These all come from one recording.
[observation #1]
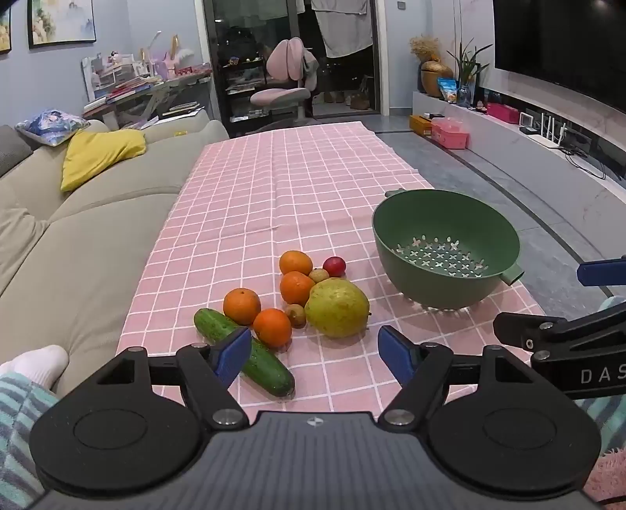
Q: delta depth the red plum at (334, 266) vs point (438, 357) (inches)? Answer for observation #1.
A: approx. 11.6 in
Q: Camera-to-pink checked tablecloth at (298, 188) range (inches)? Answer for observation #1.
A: approx. 24.0 in
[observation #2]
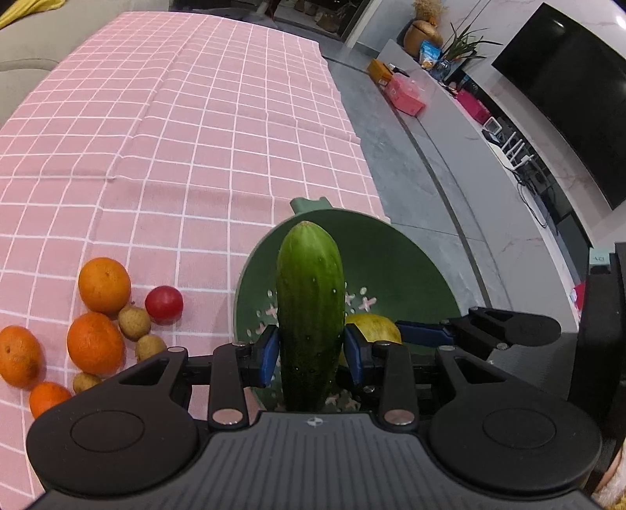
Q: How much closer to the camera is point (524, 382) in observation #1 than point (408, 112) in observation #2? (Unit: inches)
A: 65.4 in
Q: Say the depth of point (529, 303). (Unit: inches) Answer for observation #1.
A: approx. 12.5 in
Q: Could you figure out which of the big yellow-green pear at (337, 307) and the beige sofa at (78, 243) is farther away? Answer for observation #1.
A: the beige sofa
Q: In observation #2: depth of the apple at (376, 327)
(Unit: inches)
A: approx. 8.4 in
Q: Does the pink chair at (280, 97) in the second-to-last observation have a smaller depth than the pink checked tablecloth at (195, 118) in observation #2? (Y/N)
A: N
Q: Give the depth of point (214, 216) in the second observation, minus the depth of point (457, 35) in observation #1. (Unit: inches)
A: -56.8 in
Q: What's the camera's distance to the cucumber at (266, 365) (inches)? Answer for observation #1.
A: approx. 10.4 in
